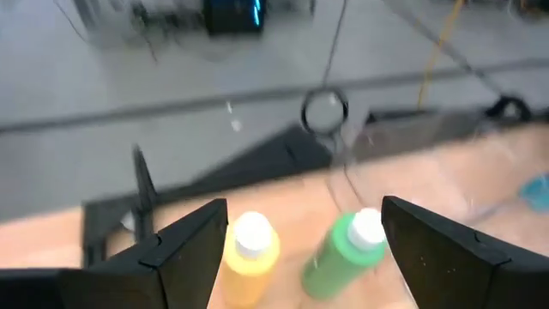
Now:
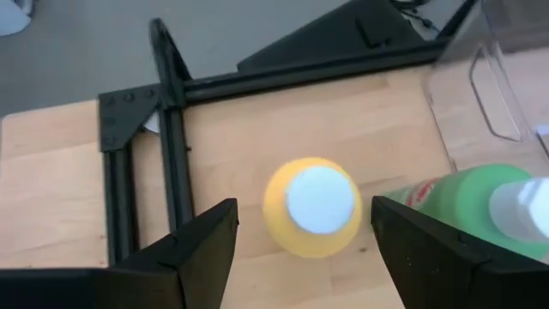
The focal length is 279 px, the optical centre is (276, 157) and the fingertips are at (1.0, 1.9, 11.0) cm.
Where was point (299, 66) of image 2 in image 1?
[240, 173]
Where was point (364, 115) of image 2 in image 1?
[290, 207]
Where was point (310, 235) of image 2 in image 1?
[250, 252]
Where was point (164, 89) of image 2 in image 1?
[140, 195]
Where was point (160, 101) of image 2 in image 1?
[136, 204]
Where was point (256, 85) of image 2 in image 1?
[210, 188]
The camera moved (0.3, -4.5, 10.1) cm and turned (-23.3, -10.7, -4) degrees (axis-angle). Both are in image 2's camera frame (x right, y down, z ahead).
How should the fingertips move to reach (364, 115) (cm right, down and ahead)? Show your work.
Same point in image 1: (290, 207)
Lens distortion: small
With the camera's turn undone = (290, 207) rotated by (23.3, 10.7, 4) degrees = (345, 94)
Parallax in y = 94 − 115 = -21 px
Pixels from centre = 94 − 157 = -63 px
Depth = (focal length × move down − pixels from centre × move ahead) ÷ parallax = (279 × (-4.5) − (-63) × 10.1) ÷ (-21) = (-1255.5 − (-636.3)) ÷ (-21) = -619.2 ÷ (-21) = 29.5 cm
Right of the camera = (x − centre x) × depth ÷ focal length = (364 − 276) × 29.5 ÷ 279 = 9.3 cm
Down from the camera = (y − centre y) × depth ÷ focal length = (115 − 157) × 29.5 ÷ 279 = -4.4 cm
From the fingertips = (right, down, depth) − fingertips = (9.3, -4.4, 29.5) − (1.0, 1.9, 11.0) = (8.3, -6.3, 18.5) cm
Between the fingers? no
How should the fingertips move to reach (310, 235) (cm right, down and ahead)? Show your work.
Same point in image 1: (250, 252)
Lens distortion: small
With the camera's turn undone = (250, 252) rotated by (23.3, 10.7, 4) degrees = (301, 135)
Parallax in y = 135 − 235 = -100 px
Pixels from centre = 135 − 157 = -22 px
Depth = (focal length × move down − pixels from centre × move ahead) ÷ parallax = (279 × (-4.5) − (-22) × 10.1) ÷ (-100) = (-1255.5 − (-222.2)) ÷ (-100) = -1033.3 ÷ (-100) = 10.3 cm
Right of the camera = (x − centre x) × depth ÷ focal length = (310 − 276) × 10.3 ÷ 279 = 1.3 cm
Down from the camera = (y − centre y) × depth ÷ focal length = (235 − 157) × 10.3 ÷ 279 = 2.9 cm
From the fingertips = (right, down, depth) − fingertips = (1.3, 2.9, 10.3) − (1.0, 1.9, 11.0) = (0.3, 1.0, -0.7) cm
Between the fingers? yes
